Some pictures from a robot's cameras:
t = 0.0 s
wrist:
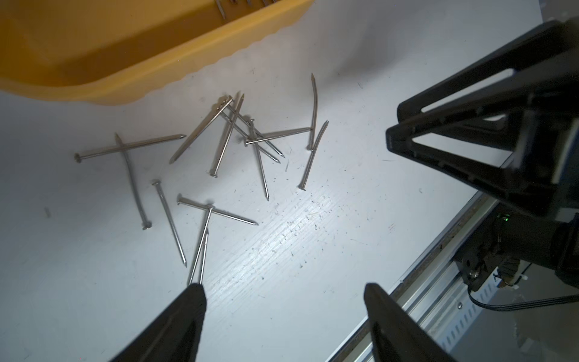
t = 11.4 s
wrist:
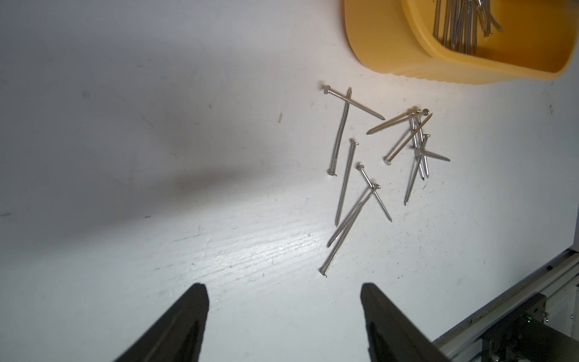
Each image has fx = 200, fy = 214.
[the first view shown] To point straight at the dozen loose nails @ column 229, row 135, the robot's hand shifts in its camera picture up.
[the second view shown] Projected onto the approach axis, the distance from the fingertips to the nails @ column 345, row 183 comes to 0.103 m.
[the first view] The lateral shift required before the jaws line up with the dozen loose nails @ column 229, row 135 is 0.051 m to the left.
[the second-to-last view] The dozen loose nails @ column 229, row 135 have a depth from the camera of 0.184 m.
